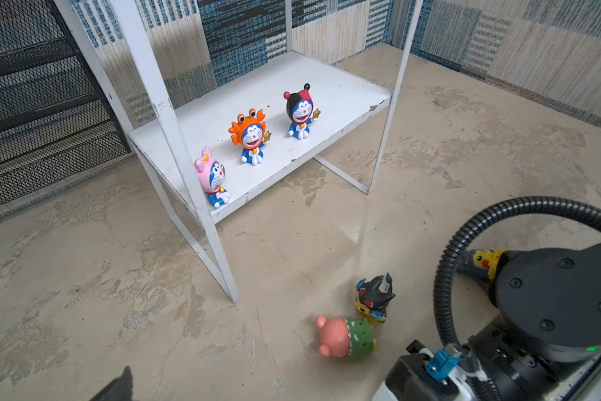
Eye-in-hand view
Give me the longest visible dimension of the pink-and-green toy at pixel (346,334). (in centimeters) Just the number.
5.9
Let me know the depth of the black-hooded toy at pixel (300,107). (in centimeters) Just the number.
29.0
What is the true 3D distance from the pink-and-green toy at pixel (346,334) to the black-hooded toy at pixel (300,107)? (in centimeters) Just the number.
23.8
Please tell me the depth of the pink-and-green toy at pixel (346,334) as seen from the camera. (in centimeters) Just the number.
31.1
